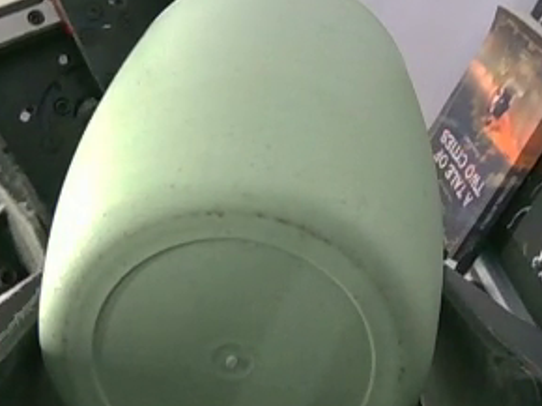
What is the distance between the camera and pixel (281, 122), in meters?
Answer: 0.098
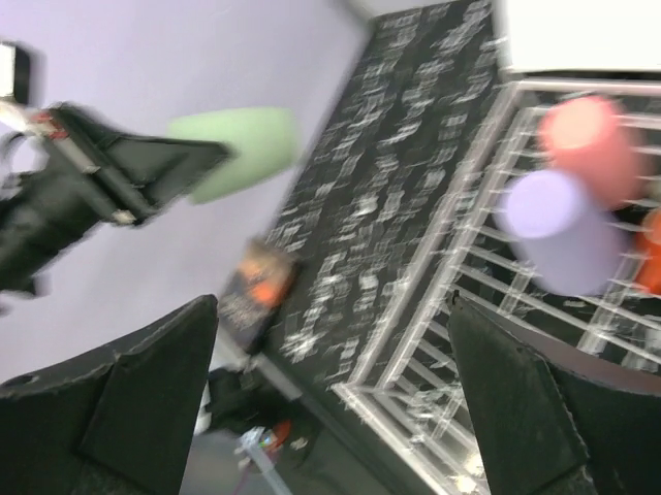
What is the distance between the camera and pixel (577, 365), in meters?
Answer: 0.081
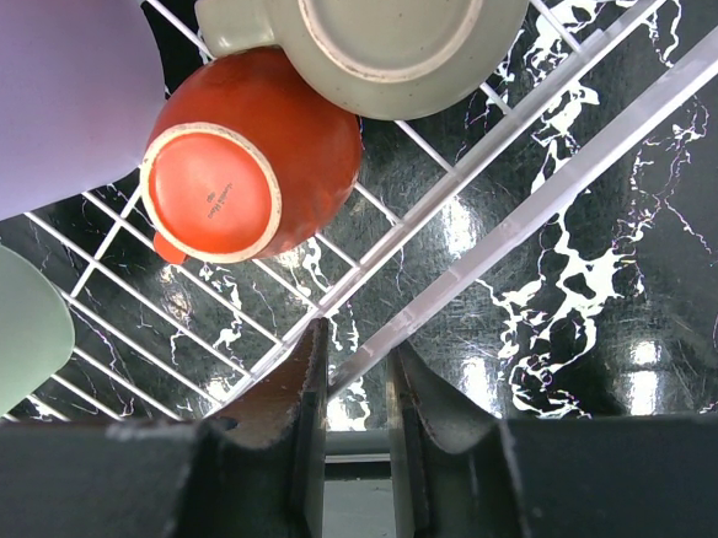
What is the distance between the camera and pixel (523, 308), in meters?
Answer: 0.242
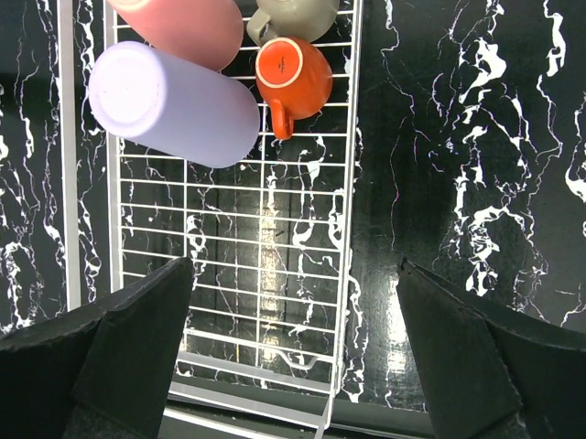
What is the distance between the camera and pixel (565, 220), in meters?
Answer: 0.320
